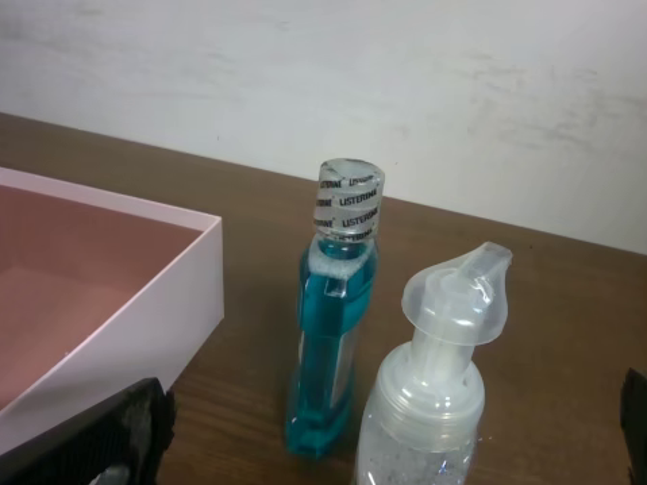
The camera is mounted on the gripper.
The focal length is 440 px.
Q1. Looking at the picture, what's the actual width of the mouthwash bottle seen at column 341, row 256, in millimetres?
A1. roughly 32 millimetres

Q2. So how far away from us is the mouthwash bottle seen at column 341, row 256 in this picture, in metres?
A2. roughly 0.210 metres

